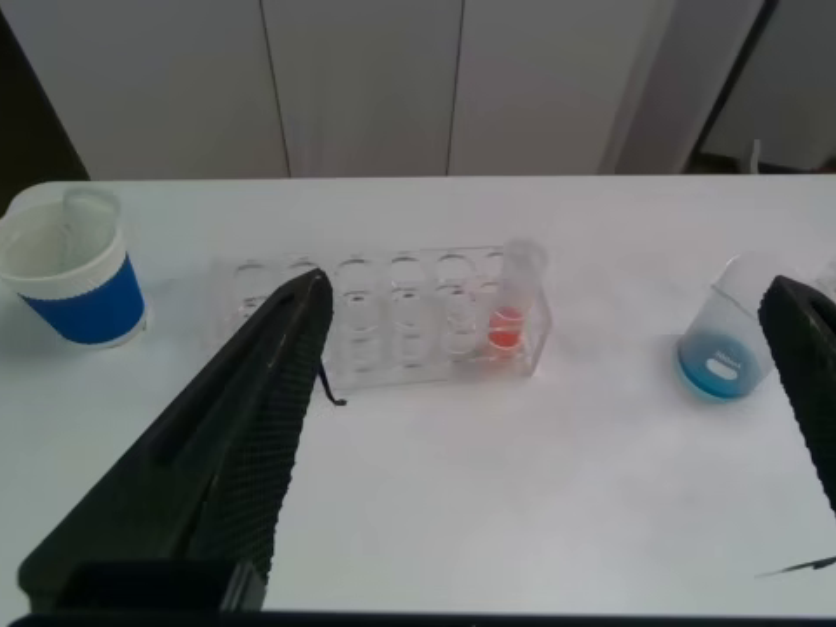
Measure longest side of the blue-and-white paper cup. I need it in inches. 3.9
